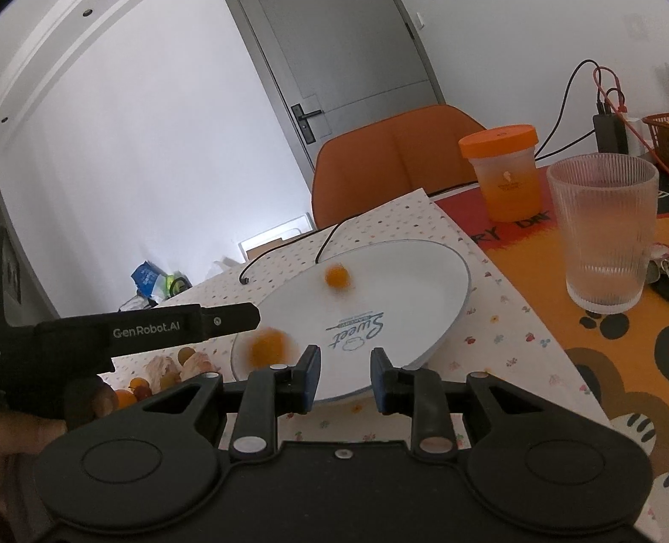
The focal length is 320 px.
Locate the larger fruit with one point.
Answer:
(269, 346)

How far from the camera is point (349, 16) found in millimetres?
1307

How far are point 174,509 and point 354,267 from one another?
0.305 meters

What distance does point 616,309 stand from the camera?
6.21 inches

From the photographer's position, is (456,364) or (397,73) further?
(397,73)

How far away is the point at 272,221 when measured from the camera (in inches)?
71.46

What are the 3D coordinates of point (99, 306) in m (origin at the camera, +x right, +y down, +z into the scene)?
(-1.941, 0.272, 2.081)

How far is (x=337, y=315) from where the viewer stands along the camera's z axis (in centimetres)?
30.2

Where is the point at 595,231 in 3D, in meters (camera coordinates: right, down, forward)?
(0.157, -0.025, 0.142)

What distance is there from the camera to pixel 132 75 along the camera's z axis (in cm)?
140.9

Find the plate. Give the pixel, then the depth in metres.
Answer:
(433, 278), 0.262 metres

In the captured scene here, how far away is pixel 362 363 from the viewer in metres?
0.231

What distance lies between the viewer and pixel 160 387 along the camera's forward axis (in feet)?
0.982

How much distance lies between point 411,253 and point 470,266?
5.9cm

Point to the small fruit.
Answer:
(337, 275)

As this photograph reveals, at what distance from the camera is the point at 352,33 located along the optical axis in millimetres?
1351

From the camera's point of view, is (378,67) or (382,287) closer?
(382,287)

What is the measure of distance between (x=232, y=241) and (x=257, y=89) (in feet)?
2.987

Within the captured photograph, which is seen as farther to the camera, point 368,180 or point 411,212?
point 368,180

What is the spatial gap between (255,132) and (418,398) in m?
1.788
